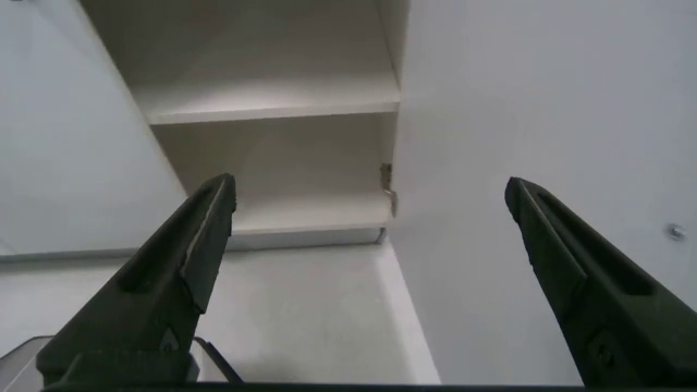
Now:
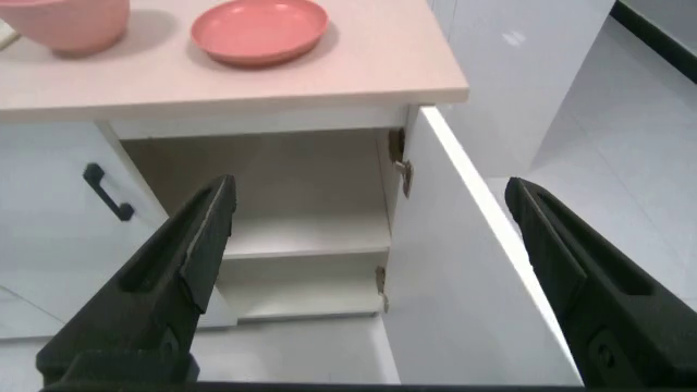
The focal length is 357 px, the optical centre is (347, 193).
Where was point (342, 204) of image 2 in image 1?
[339, 65]
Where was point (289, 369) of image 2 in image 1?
[275, 302]
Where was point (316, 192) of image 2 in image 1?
[306, 56]
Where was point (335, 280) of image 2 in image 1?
[333, 193]
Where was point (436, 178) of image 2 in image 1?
out of view
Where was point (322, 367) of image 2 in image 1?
[317, 299]
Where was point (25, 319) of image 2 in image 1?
out of view
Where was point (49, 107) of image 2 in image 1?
out of view
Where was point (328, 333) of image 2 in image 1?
[324, 261]
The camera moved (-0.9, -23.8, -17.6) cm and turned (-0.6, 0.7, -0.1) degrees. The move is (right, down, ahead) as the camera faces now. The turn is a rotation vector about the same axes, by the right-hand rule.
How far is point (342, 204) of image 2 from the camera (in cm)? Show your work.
In image 1: (339, 65)
Lens distortion: small
With the camera's turn undone = (339, 65) rotated by (0.6, -0.7, 0.1) degrees = (335, 61)
Shift in y = 61 - 204 = -143 px
Pixels from centre = 61 - 193 = -132 px
Depth = (focal length * move down - pixels from centre * move ahead) / shift = (357 * (-23.8) - (-132) * (-17.6)) / (-143) = (-8496.6 - 2323.2) / (-143) = -10819.8 / (-143) = 75.7 cm
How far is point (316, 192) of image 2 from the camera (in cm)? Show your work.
In image 1: (306, 56)
Lens distortion: small
With the camera's turn undone = (306, 56) rotated by (0.6, -0.7, 0.1) degrees = (302, 51)
Shift in y = 51 - 192 = -141 px
Pixels from centre = 51 - 193 = -142 px
Depth = (focal length * move down - pixels from centre * move ahead) / shift = (357 * (-23.8) - (-142) * (-17.6)) / (-141) = (-8496.6 - 2499.2) / (-141) = -10995.8 / (-141) = 78.0 cm
